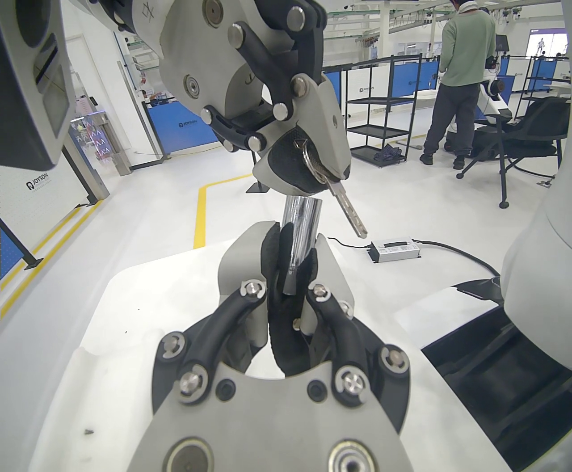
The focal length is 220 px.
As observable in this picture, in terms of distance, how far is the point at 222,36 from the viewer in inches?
3.50

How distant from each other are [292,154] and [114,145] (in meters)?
5.214

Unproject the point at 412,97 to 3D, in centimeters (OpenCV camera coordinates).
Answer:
(147.5, -151.9, 216.6)

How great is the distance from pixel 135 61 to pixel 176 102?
113.1 cm

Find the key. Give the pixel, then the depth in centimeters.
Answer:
[346, 207], 11.9 centimeters

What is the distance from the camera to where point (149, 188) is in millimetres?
3331

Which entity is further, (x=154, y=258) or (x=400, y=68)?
(x=400, y=68)

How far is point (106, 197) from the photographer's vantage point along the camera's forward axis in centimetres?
332.6

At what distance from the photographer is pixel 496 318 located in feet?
1.914

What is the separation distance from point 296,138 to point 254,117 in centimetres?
3.2

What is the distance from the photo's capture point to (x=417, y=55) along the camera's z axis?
6.627 ft

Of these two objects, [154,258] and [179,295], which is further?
[154,258]

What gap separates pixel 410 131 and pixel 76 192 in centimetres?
443.3

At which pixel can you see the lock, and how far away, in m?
[303,215], 0.104 m

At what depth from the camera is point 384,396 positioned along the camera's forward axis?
0.203 feet

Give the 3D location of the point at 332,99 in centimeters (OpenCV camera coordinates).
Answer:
(2.9, -7.1, 10.4)

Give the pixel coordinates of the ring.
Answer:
[307, 159]

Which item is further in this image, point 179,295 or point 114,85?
point 114,85

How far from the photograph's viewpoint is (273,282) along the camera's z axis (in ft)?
0.330

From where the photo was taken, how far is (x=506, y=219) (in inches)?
56.41
